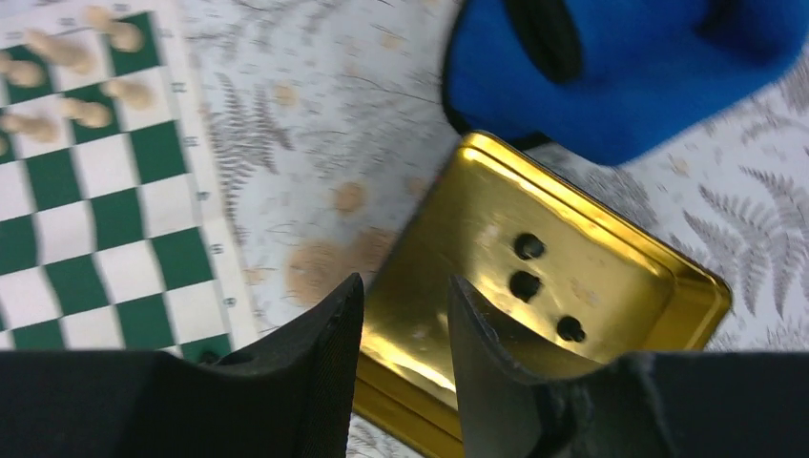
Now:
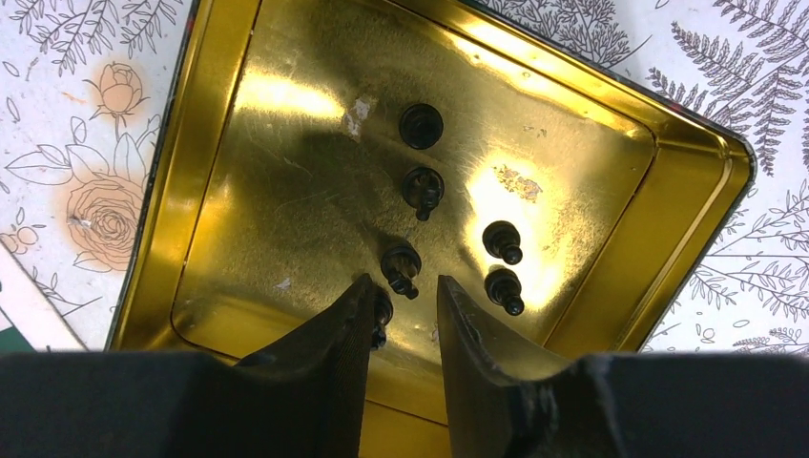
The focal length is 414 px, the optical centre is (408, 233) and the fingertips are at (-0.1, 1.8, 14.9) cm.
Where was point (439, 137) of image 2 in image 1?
[537, 255]
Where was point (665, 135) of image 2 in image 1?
[680, 276]
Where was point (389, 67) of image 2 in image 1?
[512, 210]
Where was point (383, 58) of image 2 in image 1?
[510, 205]
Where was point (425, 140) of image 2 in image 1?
[529, 255]
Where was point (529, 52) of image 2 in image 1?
[596, 212]
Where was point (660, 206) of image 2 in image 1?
[676, 321]
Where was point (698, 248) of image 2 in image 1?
[700, 346]
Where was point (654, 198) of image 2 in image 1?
[673, 316]
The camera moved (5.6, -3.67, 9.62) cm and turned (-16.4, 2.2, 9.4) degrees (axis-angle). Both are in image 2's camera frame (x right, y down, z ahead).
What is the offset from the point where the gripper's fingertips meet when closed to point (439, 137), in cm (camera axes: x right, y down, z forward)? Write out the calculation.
Match in image 1: (537, 255)
Lens distortion: small
Corrected for the turn = (537, 255) rotated by (16.4, -2.2, -9.4) degrees = (516, 115)
Shift in x = 516 - 439 = 77 px
Pixels from centre = 516 - 408 = 108 px
Depth = (focal length * move right - pixels from centre * move ahead) / shift = (414 * 5.6 - 108 * 9.62) / 77 = (2318.4 - 1038.96) / 77 = 1279.44 / 77 = 16.6 cm
Right of the camera = (x - centre x) * depth / focal length = (439 - 408) * 16.6 / 414 = 1.2 cm
Down from the camera = (y - centre y) * depth / focal length = (137 - 233) * 16.6 / 414 = -3.8 cm
Offset = (right, down, depth) - fingertips = (1.2, -3.8, 16.6) - (-0.1, 1.8, 14.9) = (1.3, -5.6, 1.7) cm
Would closing now pinch that exact spot? no
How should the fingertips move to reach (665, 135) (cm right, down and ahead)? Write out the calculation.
Match in image 1: (680, 276)
Lens distortion: small
Corrected for the turn = (680, 276) rotated by (16.4, -2.2, -9.4) degrees = (658, 113)
Shift in y = 113 - 135 = -22 px
Pixels from centre = 113 - 233 = -120 px
Depth = (focal length * move down - pixels from centre * move ahead) / shift = (414 * (-3.67) - (-120) * 9.62) / (-22) = (-1519.38 - (-1154.4)) / (-22) = -364.98 / (-22) = 16.6 cm
Right of the camera ≈ 10.5 cm
Down from the camera ≈ -4.0 cm
Offset = (right, down, depth) - fingertips = (10.5, -4.0, 16.6) - (-0.1, 1.8, 14.9) = (10.6, -5.8, 1.7) cm
Would closing now pinch that exact spot? no
